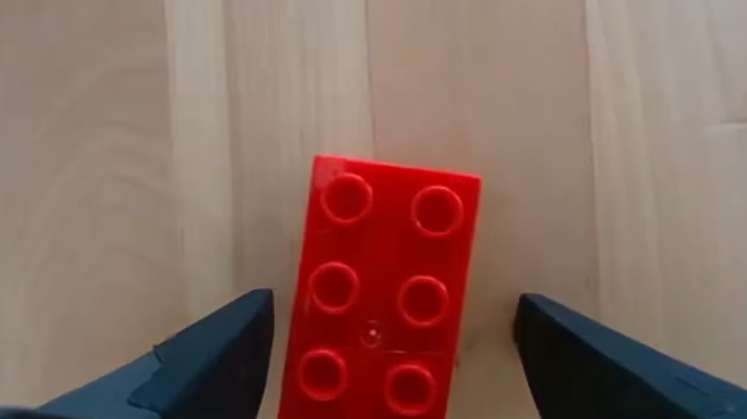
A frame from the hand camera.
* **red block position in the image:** (x=384, y=336)
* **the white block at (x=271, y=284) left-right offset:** Not found
